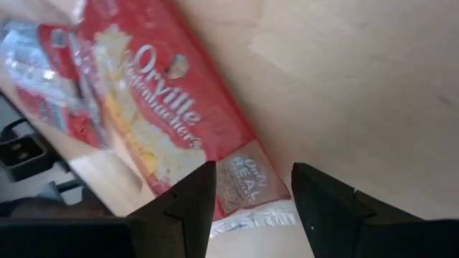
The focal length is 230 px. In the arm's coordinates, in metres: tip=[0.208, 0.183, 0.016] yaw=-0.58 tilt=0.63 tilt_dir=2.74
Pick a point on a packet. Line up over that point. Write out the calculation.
Packet: at (171, 111)
Spot straight below the gripper: (256, 164)
Offset right in the image: about -0.049 m
Offset up in the image: about 0.020 m
Image right, in the arm's axes = (cos(yaw), sin(yaw)) = (cos(-0.58), sin(-0.58)) = (0.836, -0.548)
Image up, in the arm's axes = (-sin(yaw), cos(yaw)) = (0.548, 0.836)
Move = offset right * image right + offset up * image up = -0.049 * (0.836, -0.548) + 0.020 * (0.548, 0.836) = (-0.030, 0.044) m
New position = tip + move = (0.208, 0.183) + (-0.030, 0.044) = (0.178, 0.227) m
Length of the move = sqrt((-0.030)^2 + 0.044^2) = 0.053 m
Lined up to begin with (within 0.02 m)? 0.053 >= 0.02, so no
